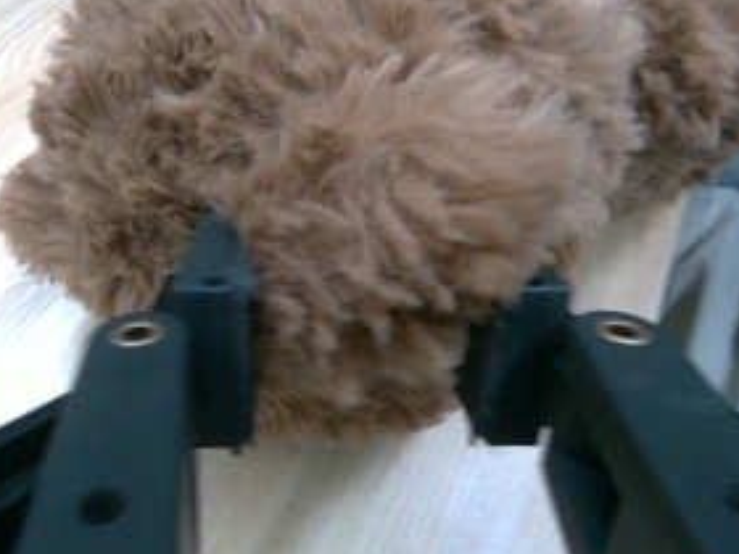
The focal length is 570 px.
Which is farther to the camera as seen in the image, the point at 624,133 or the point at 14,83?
the point at 14,83

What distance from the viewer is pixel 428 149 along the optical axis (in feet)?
0.288

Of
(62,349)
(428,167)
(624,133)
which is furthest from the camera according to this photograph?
(62,349)

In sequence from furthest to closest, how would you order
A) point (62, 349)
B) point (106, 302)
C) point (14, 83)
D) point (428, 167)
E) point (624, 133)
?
point (14, 83)
point (62, 349)
point (106, 302)
point (624, 133)
point (428, 167)

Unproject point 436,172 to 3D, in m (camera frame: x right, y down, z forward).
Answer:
(0.010, -0.016, 0.087)

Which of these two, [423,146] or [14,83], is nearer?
[423,146]

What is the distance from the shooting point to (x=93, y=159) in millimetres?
112

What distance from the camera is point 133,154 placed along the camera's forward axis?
0.356ft

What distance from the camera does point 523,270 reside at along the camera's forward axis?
3.46 inches

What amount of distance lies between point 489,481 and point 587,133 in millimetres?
108

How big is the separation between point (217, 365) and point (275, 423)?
0.105 feet

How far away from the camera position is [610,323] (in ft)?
0.270

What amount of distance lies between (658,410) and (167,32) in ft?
0.321

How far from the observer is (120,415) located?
6.0 centimetres

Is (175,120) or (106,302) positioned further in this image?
(106,302)

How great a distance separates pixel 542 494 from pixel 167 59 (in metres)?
0.149

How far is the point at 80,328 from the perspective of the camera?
172 mm

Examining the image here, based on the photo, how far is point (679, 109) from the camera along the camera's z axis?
0.519 feet

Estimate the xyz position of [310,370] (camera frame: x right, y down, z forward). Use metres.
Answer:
(-0.010, 0.015, 0.092)

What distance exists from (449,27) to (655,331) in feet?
0.185

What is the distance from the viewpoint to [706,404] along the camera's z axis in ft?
0.221

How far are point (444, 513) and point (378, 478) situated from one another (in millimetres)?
20

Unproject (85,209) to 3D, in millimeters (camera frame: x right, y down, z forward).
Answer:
(-61, -14, 117)
